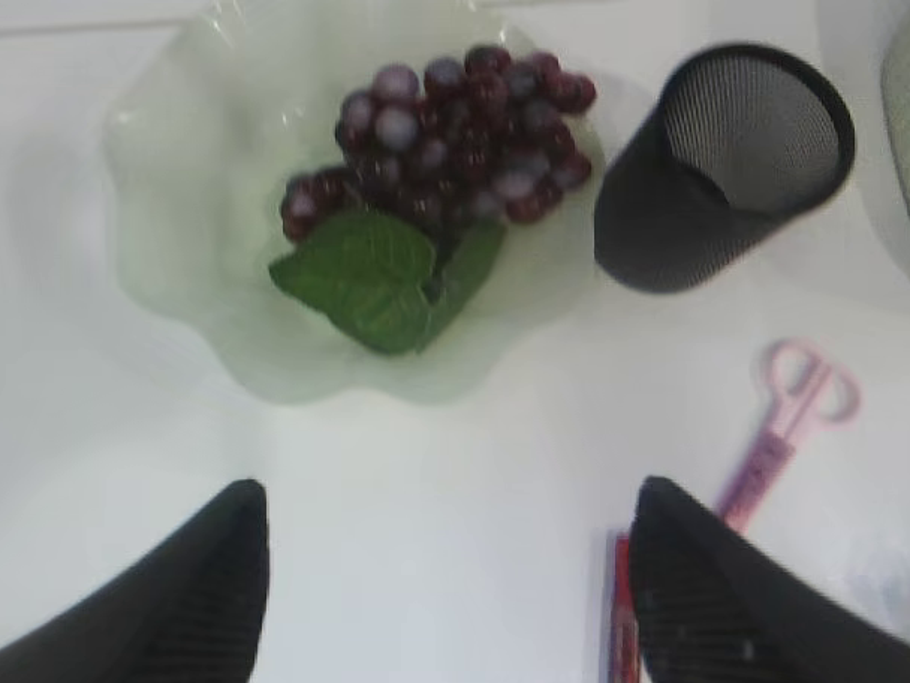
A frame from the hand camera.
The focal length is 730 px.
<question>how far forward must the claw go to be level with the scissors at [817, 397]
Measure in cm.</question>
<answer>24.0 cm forward.</answer>
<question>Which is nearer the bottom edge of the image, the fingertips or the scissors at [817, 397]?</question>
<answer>The fingertips are closer to the bottom edge than the scissors at [817, 397].</answer>
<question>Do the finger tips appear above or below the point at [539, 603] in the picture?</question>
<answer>In the picture, the finger tips are above the point at [539, 603].</answer>
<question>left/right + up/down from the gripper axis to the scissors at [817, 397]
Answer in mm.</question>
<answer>Move 189 mm right and 92 mm down.</answer>
